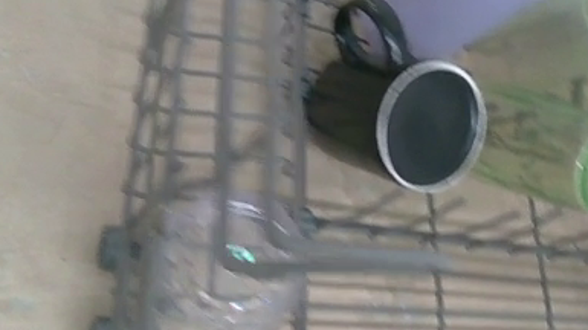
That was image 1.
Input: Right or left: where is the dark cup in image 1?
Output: right
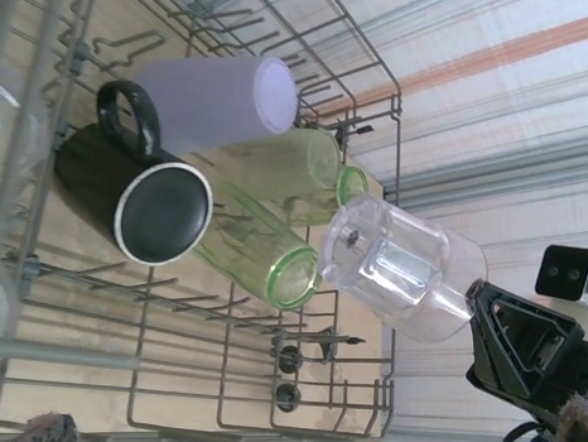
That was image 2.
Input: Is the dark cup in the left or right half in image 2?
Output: left
